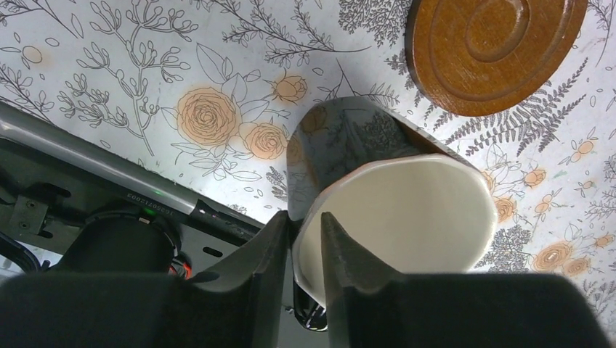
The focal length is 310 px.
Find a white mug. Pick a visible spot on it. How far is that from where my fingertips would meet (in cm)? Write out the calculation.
Where the fingertips would meet: pixel (304, 216), depth ~ 14.9 cm
White mug: pixel (411, 203), depth ~ 15.7 cm
Forward = object depth - fingertip depth = 15.7 - 14.9 = 0.8 cm
Right of the fingertips ~ 5.3 cm
Down from the fingertips ~ -0.6 cm
Distance = sqrt(forward**2 + right**2 + down**2) = sqrt(0.8**2 + 5.3**2 + (-0.6)**2) = 5.4 cm
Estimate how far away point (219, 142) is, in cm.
21.0
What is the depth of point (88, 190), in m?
0.207
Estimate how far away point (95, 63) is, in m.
0.177
